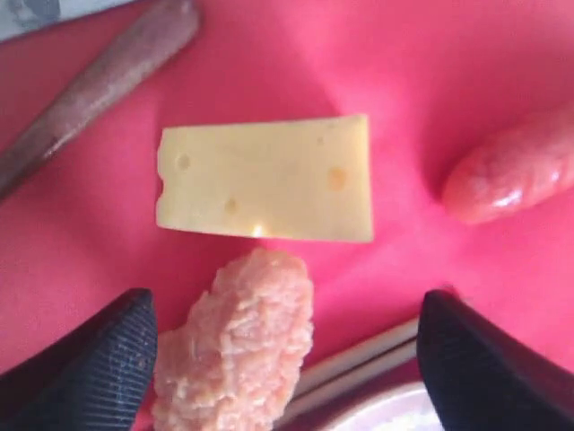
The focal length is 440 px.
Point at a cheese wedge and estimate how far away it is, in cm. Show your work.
Pixel: (265, 180)
Edges: (264, 123), (264, 237)
Size in the image = 237 - 123 = 114 px
Actual size ≈ 3.1 cm
Distance from the camera = focal length * actual size / size in the image = 440 * 3.1 / 114 = 12.0 cm
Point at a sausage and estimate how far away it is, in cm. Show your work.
Pixel: (511, 175)
Edges: (498, 132), (531, 206)
Size in the image = sqrt((531 - 498)^2 + (206 - 132)^2) = 81 px
Actual size ≈ 2.7 cm
Distance from the camera = focal length * actual size / size in the image = 440 * 2.7 / 81 = 14.7 cm
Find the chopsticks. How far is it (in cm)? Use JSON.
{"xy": [359, 364], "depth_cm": 14.9}
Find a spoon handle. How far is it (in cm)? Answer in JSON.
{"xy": [100, 81], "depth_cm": 13.2}
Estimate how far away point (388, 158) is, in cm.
15.8
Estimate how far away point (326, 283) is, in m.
0.153
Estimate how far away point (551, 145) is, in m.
0.143
